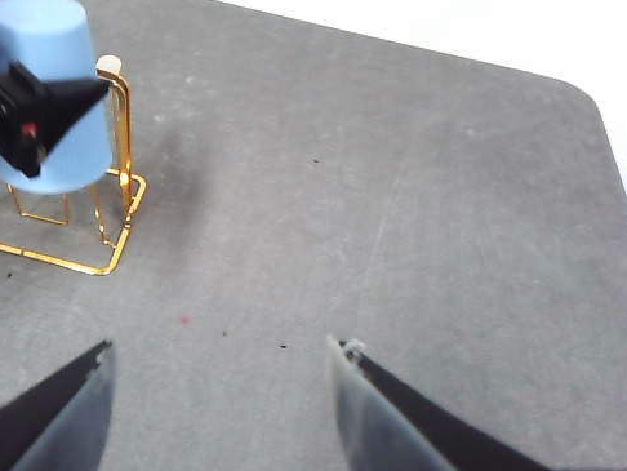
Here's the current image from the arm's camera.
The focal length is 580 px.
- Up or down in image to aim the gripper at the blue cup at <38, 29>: Up
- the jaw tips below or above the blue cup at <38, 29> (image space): Below
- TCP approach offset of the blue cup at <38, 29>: 24.0 centimetres
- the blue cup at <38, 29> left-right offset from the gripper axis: 11.1 centimetres to the left
